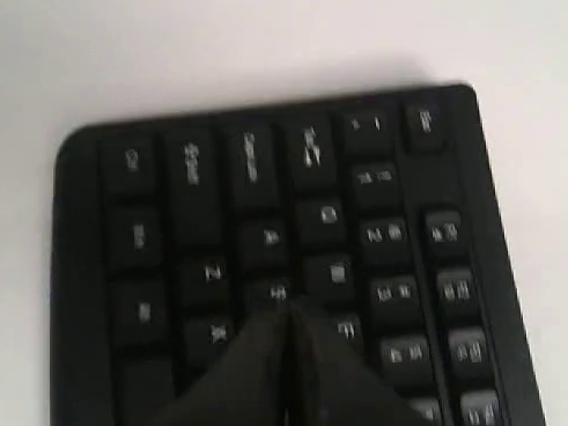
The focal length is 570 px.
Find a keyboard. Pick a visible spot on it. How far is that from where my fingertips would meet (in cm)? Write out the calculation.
Where the fingertips would meet: pixel (288, 369), depth ≈ 12.0 cm
Keyboard: pixel (353, 203), depth ≈ 17.9 cm
Forward = object depth − fingertip depth = 17.9 − 12.0 = 5.9 cm
Right of the fingertips ≈ 2.1 cm
Down from the fingertips ≈ -3.6 cm
Straight-line distance = √(forward² + right² + down²) = √(5.9² + 2.1² + (-3.6)²) = 7.2 cm
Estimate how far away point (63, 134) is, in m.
0.19
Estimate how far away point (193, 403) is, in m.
0.07
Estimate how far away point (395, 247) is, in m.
0.17
